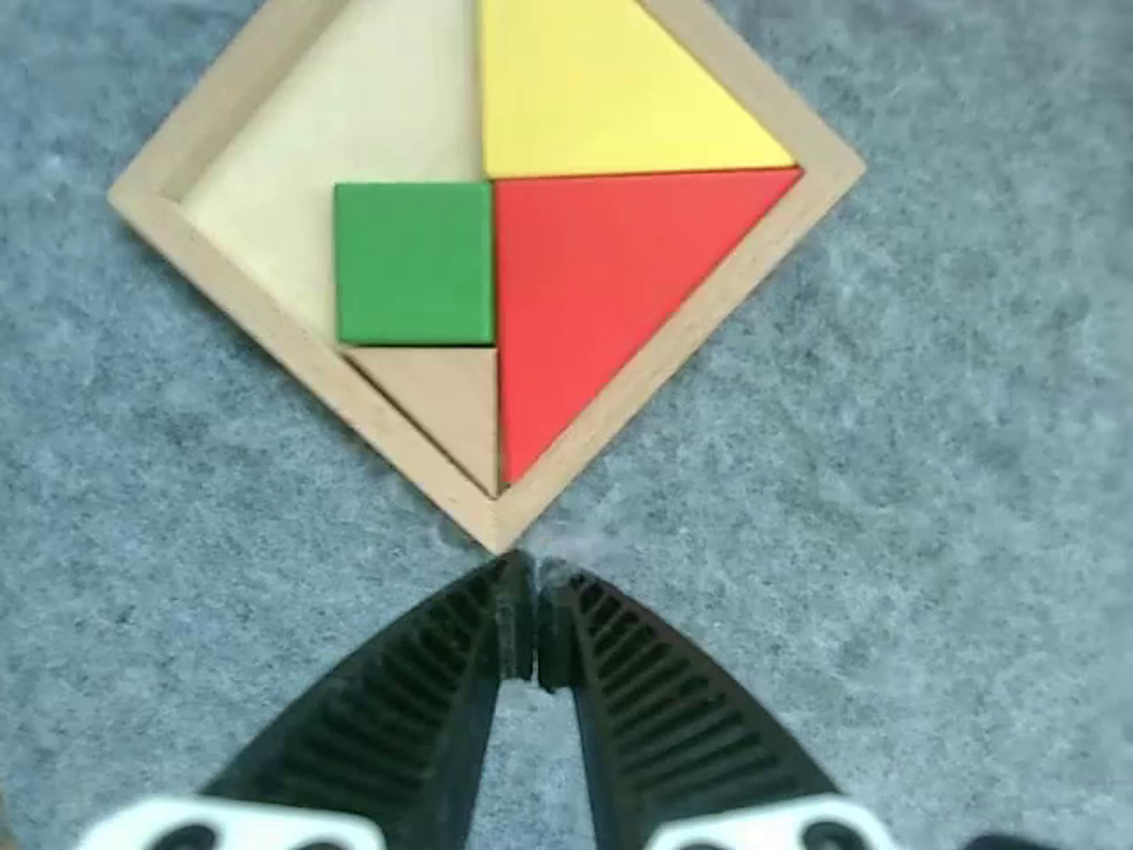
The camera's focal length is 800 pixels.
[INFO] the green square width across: 1.4 inches
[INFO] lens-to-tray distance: 7.1 inches
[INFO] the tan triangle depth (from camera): 7.2 inches
